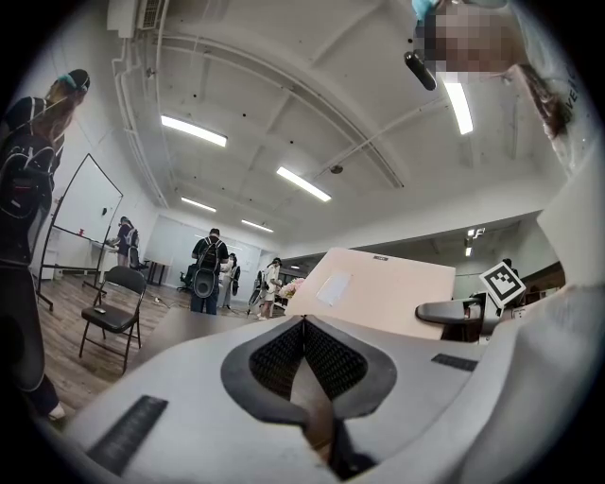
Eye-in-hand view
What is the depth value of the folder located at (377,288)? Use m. 0.273 metres.
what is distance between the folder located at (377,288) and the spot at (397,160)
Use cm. 325.6 centimetres.
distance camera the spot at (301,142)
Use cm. 262.7 centimetres.
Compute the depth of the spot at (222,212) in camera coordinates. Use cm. 550.5 centimetres.
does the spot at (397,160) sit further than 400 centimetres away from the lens Nope.
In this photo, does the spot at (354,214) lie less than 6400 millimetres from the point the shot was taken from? Yep.
